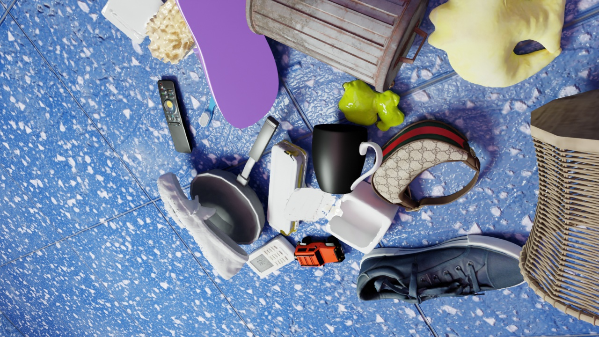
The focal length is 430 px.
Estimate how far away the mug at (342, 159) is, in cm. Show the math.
Opposite edges: (312, 156), (382, 156)
Real size across the line of sight ≈ 10.8 cm
Apparent size = 382 - 312 = 70 px
Depth = focal length * real size / apparent size = 430 * 10.8 / 70 = 66.3 cm
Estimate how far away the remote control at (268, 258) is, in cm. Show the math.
Opposite edges: (252, 269), (291, 243)
Real size across the line of sight ≈ 10.1 cm
Apparent size = sqrt((291 - 252)^2 + (269 - 243)^2) = 47 px
Depth = focal length * real size / apparent size = 430 * 10.1 / 47 = 92.4 cm
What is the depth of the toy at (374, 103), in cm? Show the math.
Opposite edges: (341, 97), (404, 119)
Real size across the line of sight ≈ 9.9 cm
Apparent size = sqrt((404 - 341)^2 + (119 - 97)^2) = 67 px
Depth = focal length * real size / apparent size = 430 * 9.9 / 67 = 63.5 cm
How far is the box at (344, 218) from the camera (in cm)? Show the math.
Opposite edges: (295, 189), (386, 231)
Real size across the line of sight ≈ 17.4 cm
Apparent size = sqrt((386 - 295)^2 + (231 - 189)^2) = 100 px
Depth = focal length * real size / apparent size = 430 * 17.4 / 100 = 74.8 cm
